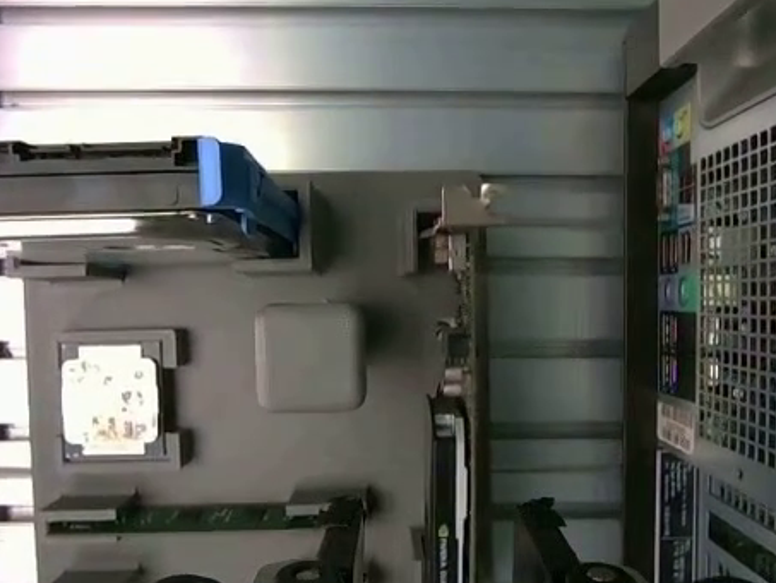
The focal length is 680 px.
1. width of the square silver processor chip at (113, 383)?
around 44 millimeters
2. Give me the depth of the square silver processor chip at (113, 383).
around 306 millimeters
